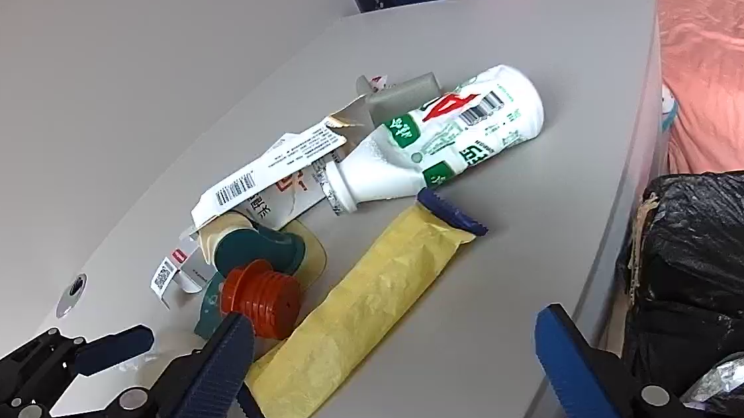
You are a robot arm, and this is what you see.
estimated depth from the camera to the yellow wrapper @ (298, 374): 7 in
